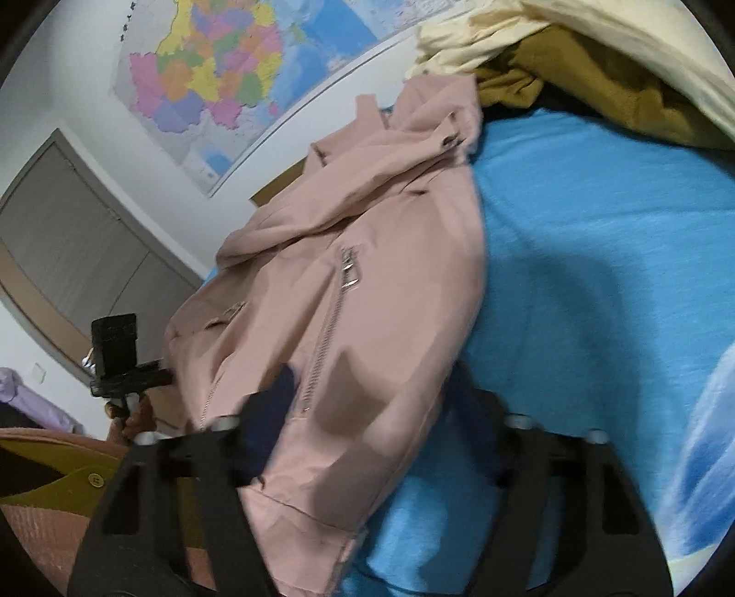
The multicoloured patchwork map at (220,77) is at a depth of 40.9 cm.
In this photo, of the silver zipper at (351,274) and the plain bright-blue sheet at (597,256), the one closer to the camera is the plain bright-blue sheet.
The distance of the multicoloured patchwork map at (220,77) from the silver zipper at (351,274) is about 60.0 cm.
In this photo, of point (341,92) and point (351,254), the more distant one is point (341,92).
